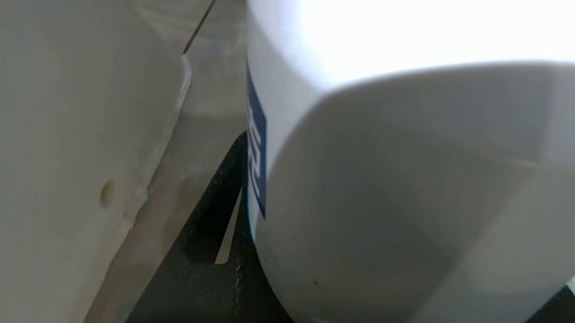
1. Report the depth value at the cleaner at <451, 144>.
4.1 cm
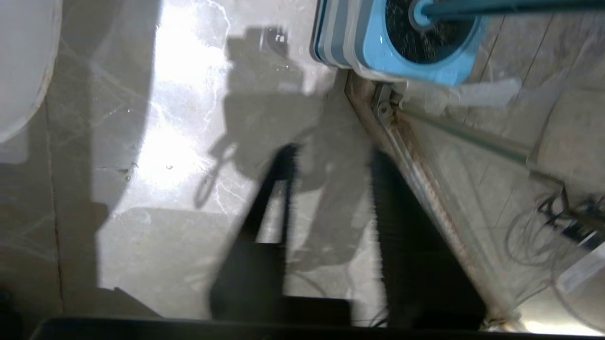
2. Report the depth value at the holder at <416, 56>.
22.7 cm
